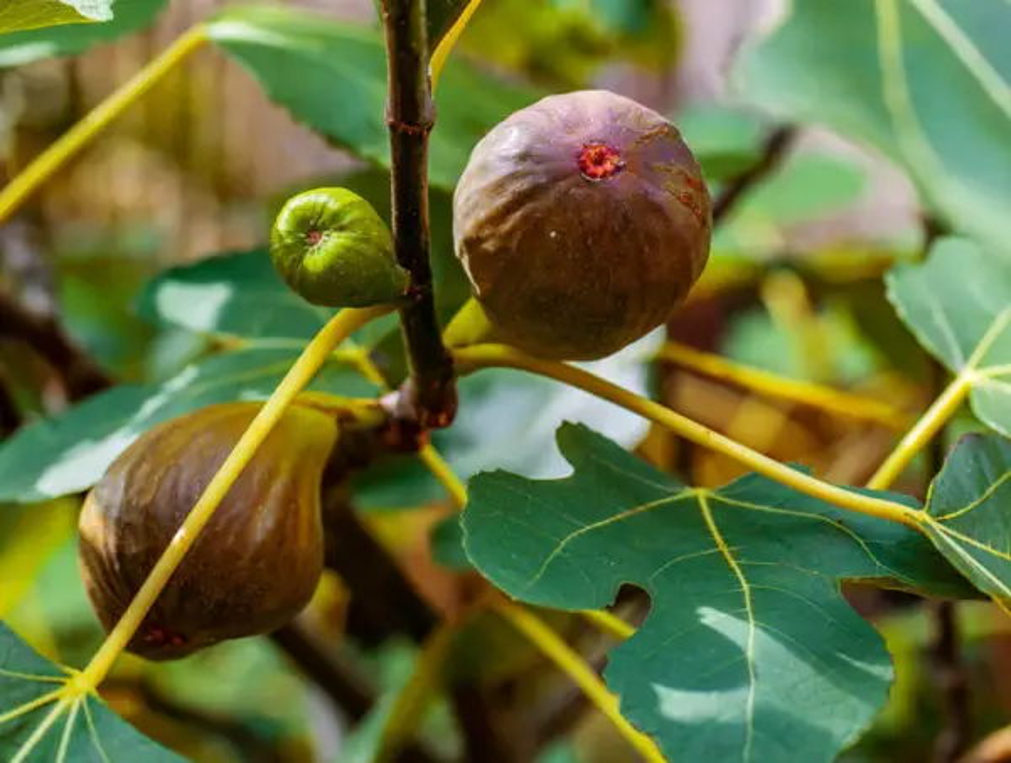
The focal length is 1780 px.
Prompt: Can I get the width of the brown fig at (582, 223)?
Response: Probably around 4.3 centimetres.

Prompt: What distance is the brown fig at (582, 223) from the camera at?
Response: About 28.4 centimetres.

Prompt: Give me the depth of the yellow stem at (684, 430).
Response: Roughly 31.1 centimetres from the viewpoint.

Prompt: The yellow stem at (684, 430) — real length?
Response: Maybe 8.6 centimetres.

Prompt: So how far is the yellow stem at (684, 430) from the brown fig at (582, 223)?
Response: Just about 4.7 centimetres.

